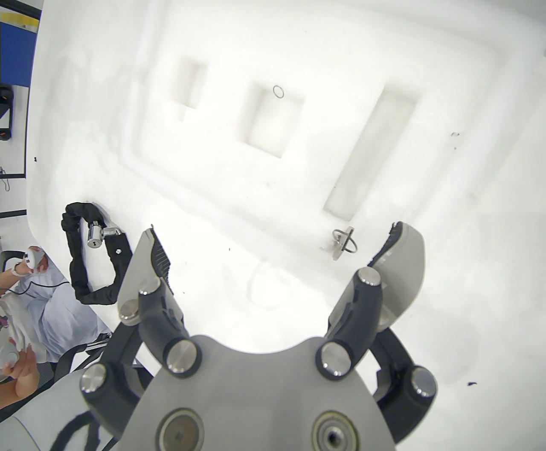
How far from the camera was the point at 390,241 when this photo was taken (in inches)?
3.46

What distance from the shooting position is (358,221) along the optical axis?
14.7 cm

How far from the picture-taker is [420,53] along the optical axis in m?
0.12

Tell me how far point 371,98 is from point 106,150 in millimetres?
364

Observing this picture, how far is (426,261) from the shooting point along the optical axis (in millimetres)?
161

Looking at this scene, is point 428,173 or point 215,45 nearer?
point 428,173

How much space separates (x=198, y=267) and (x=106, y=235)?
167 mm

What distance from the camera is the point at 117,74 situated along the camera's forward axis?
0.26 m

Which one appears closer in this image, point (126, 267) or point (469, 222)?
point (469, 222)

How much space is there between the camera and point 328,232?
15.6 centimetres

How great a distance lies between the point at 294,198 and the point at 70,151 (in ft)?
1.43

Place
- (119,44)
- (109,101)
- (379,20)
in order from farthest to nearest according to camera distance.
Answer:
(109,101), (119,44), (379,20)

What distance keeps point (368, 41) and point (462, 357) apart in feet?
0.85

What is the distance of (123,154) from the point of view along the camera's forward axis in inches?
8.70

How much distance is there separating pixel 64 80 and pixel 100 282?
373 millimetres

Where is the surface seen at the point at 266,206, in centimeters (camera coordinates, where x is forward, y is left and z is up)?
(17.2, 0.2, 0.8)

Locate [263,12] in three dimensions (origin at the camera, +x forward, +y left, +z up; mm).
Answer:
(144, 4, 153)

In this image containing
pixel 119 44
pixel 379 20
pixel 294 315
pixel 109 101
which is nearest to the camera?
pixel 379 20

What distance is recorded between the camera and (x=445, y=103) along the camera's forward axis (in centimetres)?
11.5

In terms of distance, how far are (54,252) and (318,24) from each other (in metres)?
0.67

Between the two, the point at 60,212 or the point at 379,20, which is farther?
the point at 60,212

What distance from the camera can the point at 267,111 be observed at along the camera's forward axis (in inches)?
6.47

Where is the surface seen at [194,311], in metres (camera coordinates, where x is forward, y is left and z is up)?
(0.285, 0.105, -0.134)
